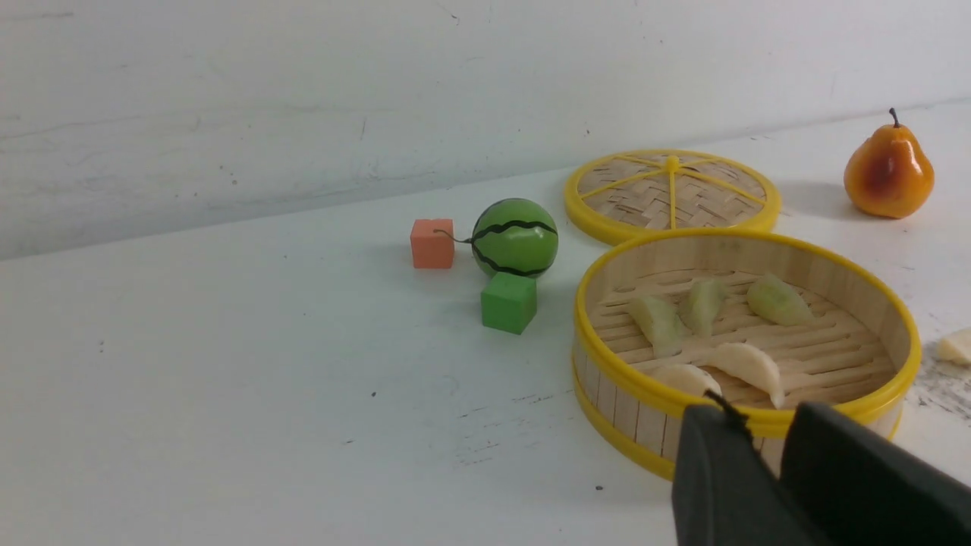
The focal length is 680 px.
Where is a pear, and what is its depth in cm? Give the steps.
Position in the image: (890, 169)
Edges: (860, 146), (926, 200)
Apparent size = √((926 − 860)² + (200 − 146)²) = 85 px
Real size ≈ 7.9 cm
Distance from the camera = focal length × real size / apparent size = 680 × 7.9 / 85 = 63.2 cm
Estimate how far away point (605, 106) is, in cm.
82.2
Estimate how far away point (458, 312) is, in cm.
58.5
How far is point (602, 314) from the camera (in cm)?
50.3
